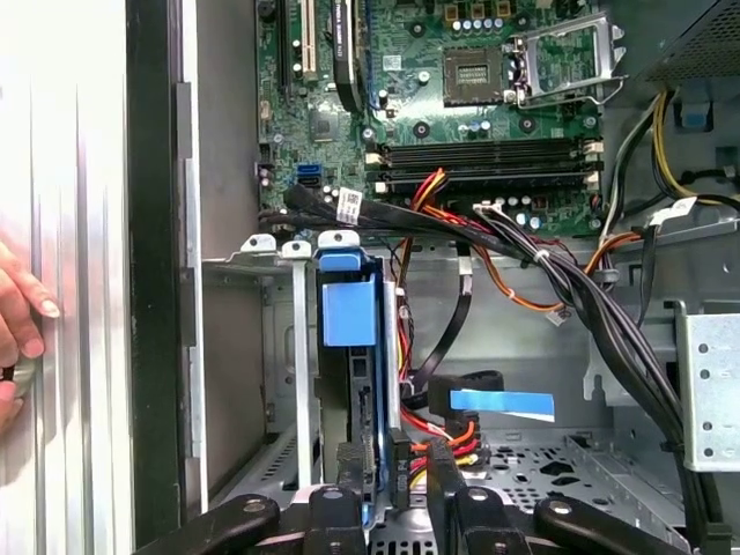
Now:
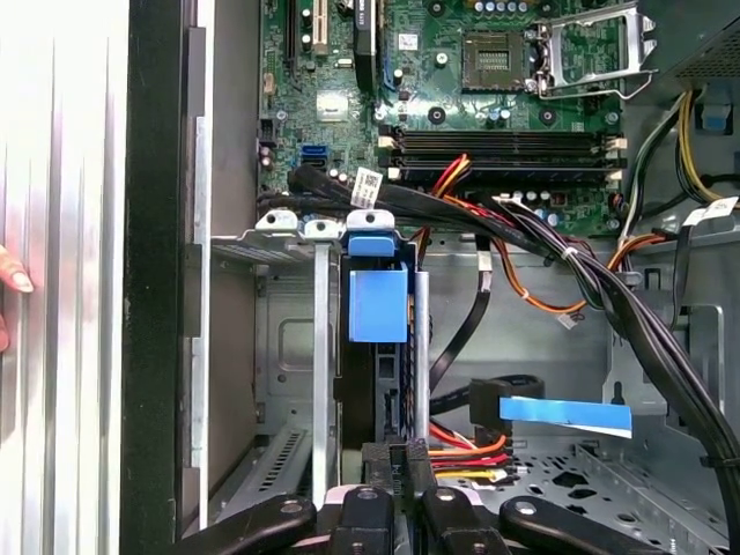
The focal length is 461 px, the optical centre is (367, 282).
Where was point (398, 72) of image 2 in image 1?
[382, 92]
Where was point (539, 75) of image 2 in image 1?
[517, 86]
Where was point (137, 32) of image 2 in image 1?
[133, 92]
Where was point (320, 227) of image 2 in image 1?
[296, 247]
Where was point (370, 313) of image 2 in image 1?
[341, 321]
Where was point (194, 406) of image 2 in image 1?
[193, 405]
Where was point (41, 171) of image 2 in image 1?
[69, 200]
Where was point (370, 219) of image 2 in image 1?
[338, 238]
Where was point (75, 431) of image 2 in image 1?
[107, 433]
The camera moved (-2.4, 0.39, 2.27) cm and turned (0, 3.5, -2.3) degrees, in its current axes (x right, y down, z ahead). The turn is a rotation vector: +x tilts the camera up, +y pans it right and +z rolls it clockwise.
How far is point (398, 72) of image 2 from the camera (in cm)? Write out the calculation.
Same point in image 1: (382, 92)
Lens distortion: small
Without the rotation = (382, 92) rotated by (0, -3.5, 2.3) degrees = (361, 92)
Disparity in x = 361 - 398 = -37 px
Pixels from centre = 361 - 367 = -6 px
Depth = (focal length * move right - pixels from centre * move ahead) / disparity = (461 * (-2.4) - (-6) * 2.27) / (-37) = (-1106.4 - (-13.62)) / (-37) = -1092.78 / (-37) = 29.5 cm
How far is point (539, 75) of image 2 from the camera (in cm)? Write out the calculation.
Same point in image 1: (517, 86)
Lens distortion: small
Without the rotation = (517, 86) rotated by (0, -3.5, 2.3) degrees = (494, 95)
Disparity in x = 494 - 539 = -45 px
Pixels from centre = 494 - 367 = 127 px
Depth = (focal length * move right - pixels from centre * move ahead) / disparity = (461 * (-2.4) - 127 * 2.27) / (-45) = (-1106.4 - 288.29) / (-45) = -1394.69 / (-45) = 31.0 cm
